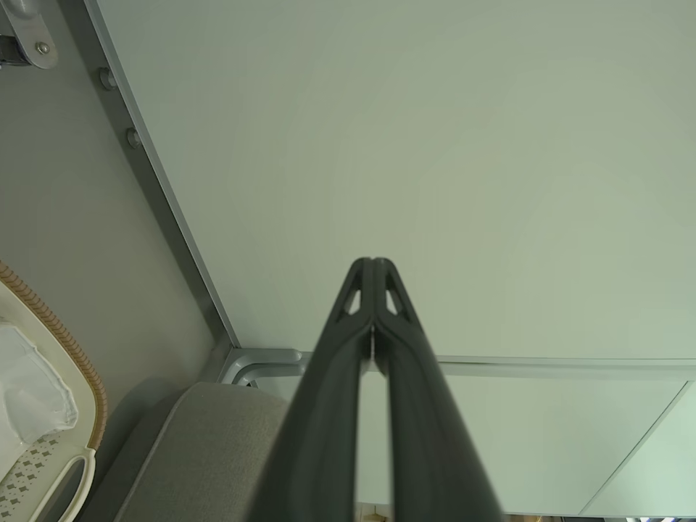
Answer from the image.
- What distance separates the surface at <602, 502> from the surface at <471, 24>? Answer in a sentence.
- The straight-line distance between the surface at <602, 502> and the surface at <471, 24> is 66.3 inches.
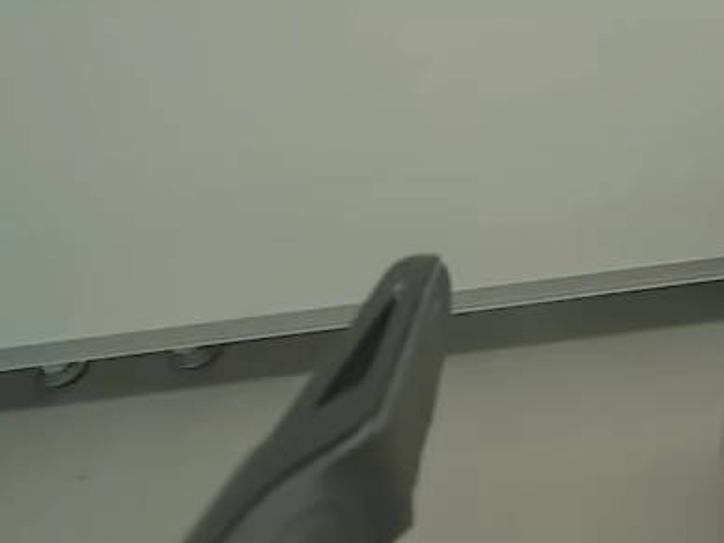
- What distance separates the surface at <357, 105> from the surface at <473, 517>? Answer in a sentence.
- The straight-line distance between the surface at <357, 105> and the surface at <473, 517> is 10.3 inches.
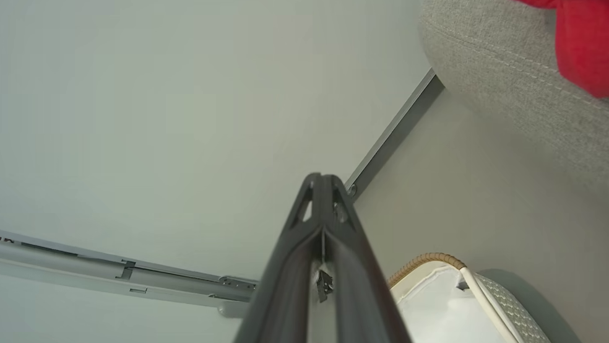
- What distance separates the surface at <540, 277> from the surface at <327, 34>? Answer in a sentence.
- The straight-line distance between the surface at <540, 277> and the surface at <327, 34> is 20.6 inches.
